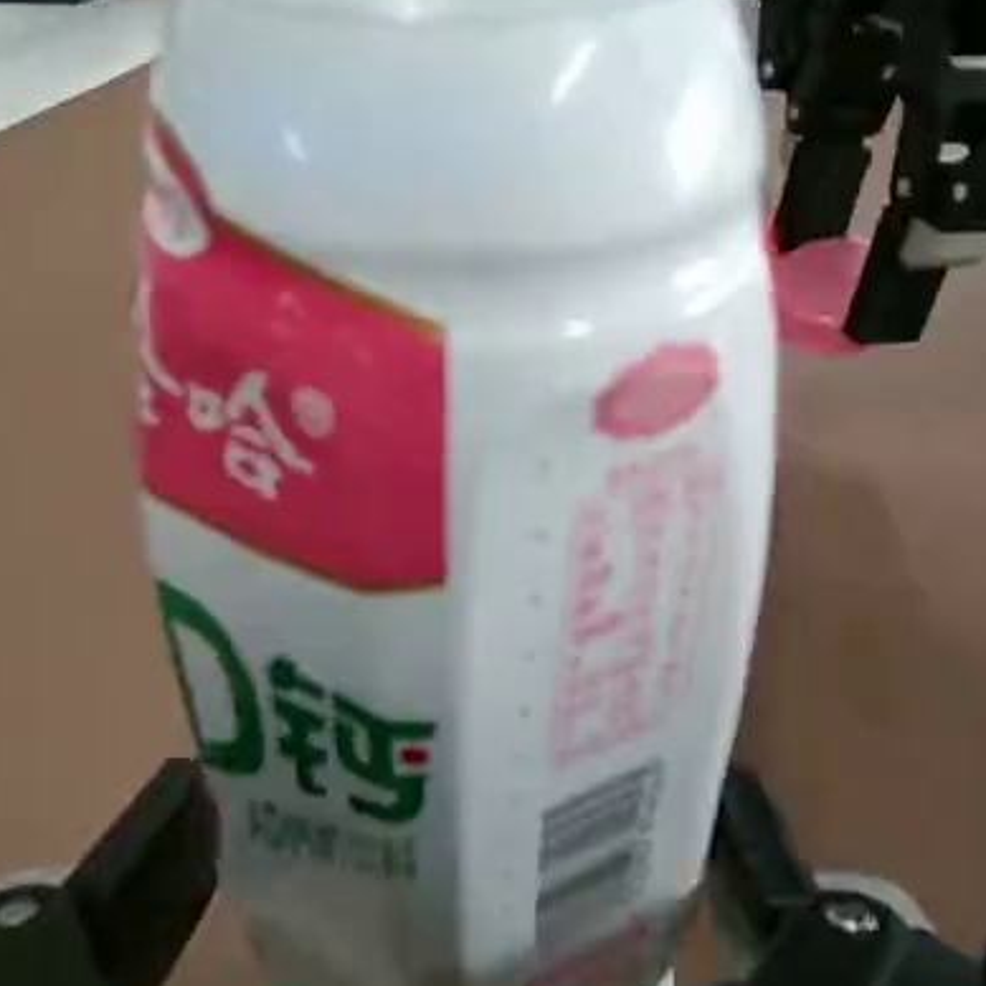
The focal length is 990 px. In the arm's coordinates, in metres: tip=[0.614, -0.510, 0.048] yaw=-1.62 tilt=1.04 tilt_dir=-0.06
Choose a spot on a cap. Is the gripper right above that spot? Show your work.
Cap: at (819, 295)
Where the gripper would land: (474, 938)
Offset right in the image: about 0.093 m
Offset up in the image: about 0.165 m
Image right, in the arm's axes = (cos(yaw), sin(yaw)) = (cos(-1.62), sin(-1.62)) = (-0.049, -0.999)
Image up, in the arm's axes = (-sin(yaw), cos(yaw)) = (0.999, -0.049)
Move = offset right * image right + offset up * image up = 0.093 * (-0.049, -0.999) + 0.165 * (0.999, -0.049) = (0.160, -0.101) m
Target = tip + move = (0.614, -0.510) + (0.160, -0.101) = (0.774, -0.611) m
Length of the move = sqrt(0.160^2 + (-0.101)^2) = 0.189 m
Lined up (within 0.02 m)? 0.189 >= 0.02, so no
